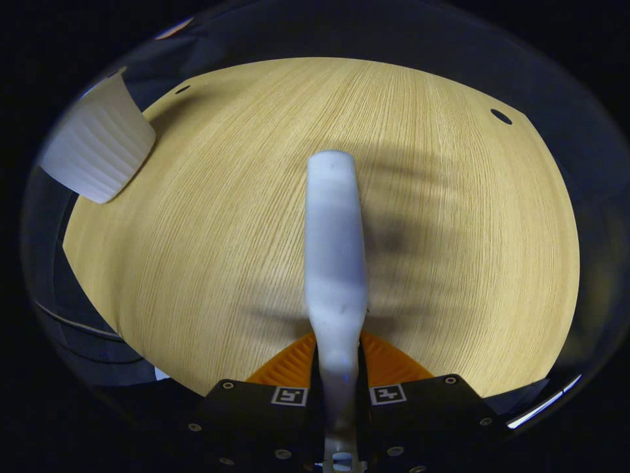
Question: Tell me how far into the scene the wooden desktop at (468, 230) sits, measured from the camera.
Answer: 16.9 cm

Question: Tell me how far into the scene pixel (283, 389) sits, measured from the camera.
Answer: 6.7 cm

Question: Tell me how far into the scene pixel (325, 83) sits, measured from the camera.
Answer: 24.5 cm

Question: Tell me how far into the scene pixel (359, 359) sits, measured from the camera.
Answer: 9.5 cm

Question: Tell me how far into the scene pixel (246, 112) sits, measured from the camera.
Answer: 23.9 cm

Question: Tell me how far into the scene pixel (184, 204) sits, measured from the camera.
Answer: 21.0 cm

